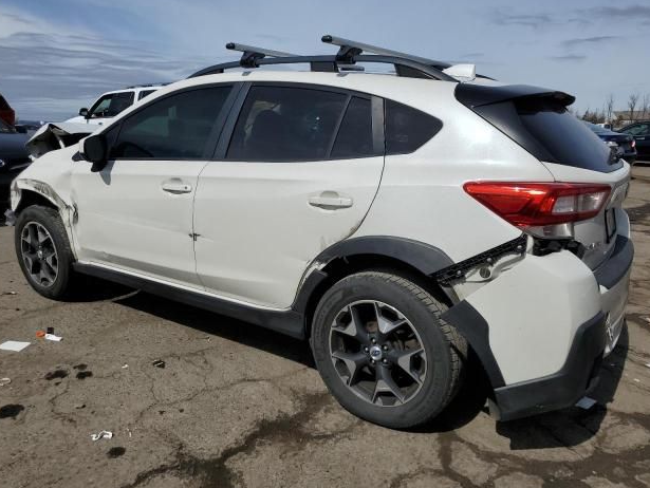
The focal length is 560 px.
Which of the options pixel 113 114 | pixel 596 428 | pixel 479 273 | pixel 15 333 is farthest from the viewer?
pixel 113 114

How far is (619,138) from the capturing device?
44.9 feet

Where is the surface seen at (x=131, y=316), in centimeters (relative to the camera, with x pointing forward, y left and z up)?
(412, 143, -54)

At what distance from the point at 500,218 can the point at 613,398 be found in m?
1.53

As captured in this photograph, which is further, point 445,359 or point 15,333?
point 15,333

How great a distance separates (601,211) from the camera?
2497 millimetres

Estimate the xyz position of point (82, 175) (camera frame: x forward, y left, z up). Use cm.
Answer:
(382, 166, 47)

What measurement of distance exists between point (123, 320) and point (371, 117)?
96.0 inches

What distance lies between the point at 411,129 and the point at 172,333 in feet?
7.29

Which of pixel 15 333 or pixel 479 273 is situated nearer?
pixel 479 273

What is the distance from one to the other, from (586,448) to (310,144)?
199 cm

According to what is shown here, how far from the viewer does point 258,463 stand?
2.47m

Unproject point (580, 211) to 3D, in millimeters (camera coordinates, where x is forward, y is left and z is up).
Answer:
(2329, -1069, 135)

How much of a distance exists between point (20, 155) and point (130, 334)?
4.87 metres

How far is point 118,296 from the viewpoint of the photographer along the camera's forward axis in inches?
179

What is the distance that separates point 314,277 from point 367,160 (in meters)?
0.64

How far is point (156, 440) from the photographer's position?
2603mm

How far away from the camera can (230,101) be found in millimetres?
3249

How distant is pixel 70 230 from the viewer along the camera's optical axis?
4.01 m

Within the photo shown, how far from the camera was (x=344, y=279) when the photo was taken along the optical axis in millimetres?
2729

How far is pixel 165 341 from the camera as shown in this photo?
369cm

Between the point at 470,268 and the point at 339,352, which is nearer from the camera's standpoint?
the point at 470,268

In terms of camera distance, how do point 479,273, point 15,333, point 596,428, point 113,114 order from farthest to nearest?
point 113,114, point 15,333, point 596,428, point 479,273
